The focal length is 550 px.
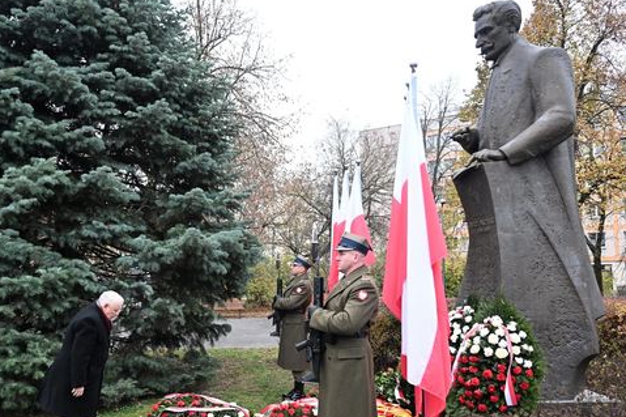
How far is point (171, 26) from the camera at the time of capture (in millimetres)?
9466

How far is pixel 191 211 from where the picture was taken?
8.34 m

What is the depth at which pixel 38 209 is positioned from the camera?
7.53 m

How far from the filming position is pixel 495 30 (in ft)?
20.8

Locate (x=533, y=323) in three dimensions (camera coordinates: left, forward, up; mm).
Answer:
(-2262, 5705, -1186)

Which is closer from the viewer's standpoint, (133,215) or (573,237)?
(573,237)

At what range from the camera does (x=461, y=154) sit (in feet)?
74.2

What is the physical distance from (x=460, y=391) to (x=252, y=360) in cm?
690

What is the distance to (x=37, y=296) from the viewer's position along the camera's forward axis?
6.82 metres

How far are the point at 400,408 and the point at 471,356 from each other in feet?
4.02

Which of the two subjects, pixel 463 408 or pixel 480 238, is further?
pixel 480 238

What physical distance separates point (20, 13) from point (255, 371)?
283 inches

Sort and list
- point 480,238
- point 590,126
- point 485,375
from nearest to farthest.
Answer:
point 485,375 < point 480,238 < point 590,126

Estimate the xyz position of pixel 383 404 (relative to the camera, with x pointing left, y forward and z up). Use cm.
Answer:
(-80, 617, -223)

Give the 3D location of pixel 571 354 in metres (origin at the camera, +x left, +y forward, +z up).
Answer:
(-2.61, 5.63, -1.49)

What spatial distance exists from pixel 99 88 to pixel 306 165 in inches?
999

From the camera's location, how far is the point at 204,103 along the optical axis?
9162mm

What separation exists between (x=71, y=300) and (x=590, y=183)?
18.7 metres

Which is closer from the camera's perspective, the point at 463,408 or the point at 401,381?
the point at 463,408

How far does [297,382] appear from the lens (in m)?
8.01

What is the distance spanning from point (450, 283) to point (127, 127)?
1320cm

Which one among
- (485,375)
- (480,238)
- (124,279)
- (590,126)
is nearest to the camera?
(485,375)

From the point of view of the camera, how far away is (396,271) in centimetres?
457
